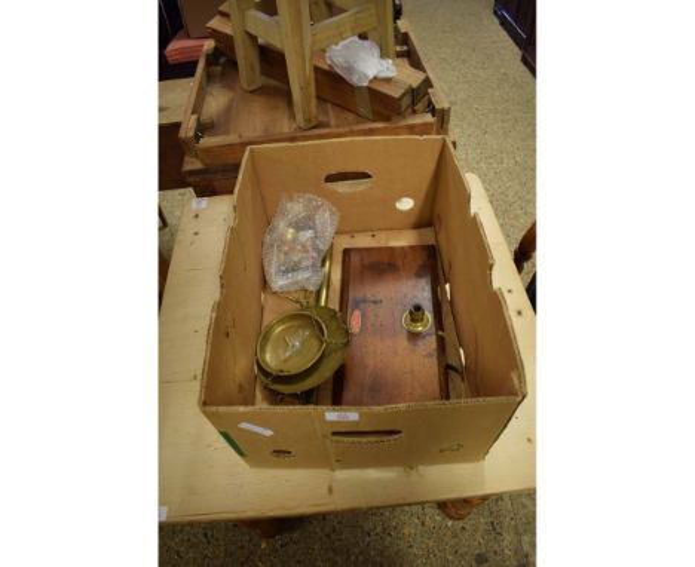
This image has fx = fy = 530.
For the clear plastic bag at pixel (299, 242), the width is 4.3 inches.
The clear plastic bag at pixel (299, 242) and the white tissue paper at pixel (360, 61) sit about 13.6 inches from each other.
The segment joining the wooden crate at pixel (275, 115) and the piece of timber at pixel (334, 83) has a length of 5.3 inches.
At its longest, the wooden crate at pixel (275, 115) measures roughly 20.0 inches.
